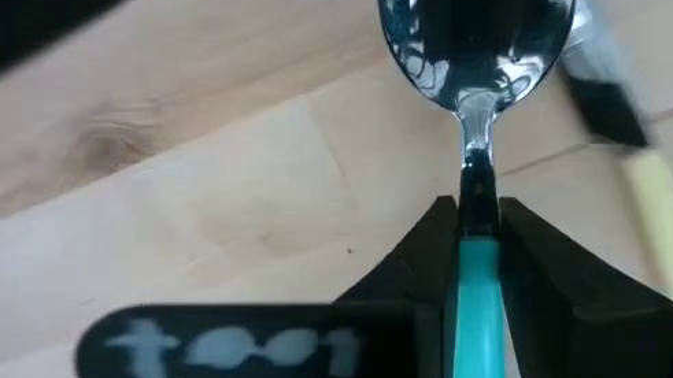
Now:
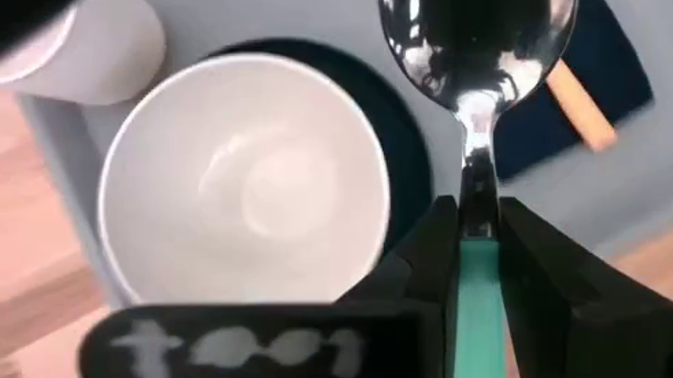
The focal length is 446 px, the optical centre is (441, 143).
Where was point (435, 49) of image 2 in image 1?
moved
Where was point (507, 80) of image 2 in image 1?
moved
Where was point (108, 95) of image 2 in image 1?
out of view
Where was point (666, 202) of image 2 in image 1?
out of view
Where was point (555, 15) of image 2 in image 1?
moved
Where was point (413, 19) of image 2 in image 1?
moved
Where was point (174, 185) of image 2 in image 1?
out of view
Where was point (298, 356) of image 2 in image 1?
on the gripper
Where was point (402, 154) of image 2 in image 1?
out of view
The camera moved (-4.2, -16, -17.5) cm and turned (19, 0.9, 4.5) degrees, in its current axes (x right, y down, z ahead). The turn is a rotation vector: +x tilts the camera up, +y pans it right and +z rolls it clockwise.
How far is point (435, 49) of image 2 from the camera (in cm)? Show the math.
Same point in image 1: it moved, so can't triangulate
Depth ≈ 9.4 cm
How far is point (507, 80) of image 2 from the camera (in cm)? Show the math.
Same point in image 1: it moved, so can't triangulate
Depth ≈ 9.5 cm
